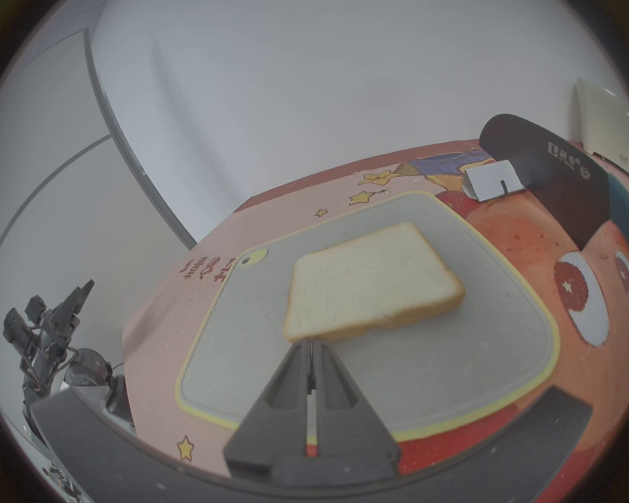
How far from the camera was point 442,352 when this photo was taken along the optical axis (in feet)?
0.212

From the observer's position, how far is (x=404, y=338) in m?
0.079

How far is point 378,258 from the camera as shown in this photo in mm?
114

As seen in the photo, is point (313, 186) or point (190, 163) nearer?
point (313, 186)

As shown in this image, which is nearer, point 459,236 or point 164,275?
point 459,236

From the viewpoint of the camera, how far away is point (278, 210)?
34.3cm

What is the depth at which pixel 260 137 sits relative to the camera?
45.2cm

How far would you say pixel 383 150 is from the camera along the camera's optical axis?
36.2 centimetres

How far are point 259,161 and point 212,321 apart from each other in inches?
20.22

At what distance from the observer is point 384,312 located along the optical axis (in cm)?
8.4

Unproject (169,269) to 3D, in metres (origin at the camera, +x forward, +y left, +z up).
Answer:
(0.397, 0.399, -0.048)

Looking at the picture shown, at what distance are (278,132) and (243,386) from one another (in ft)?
1.761

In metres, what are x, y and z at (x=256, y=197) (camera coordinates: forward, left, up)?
(0.568, 0.198, 0.183)

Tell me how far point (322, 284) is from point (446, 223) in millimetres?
114

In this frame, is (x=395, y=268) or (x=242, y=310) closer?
(x=395, y=268)

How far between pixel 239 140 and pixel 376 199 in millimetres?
509

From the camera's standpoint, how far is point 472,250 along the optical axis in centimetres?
9.4
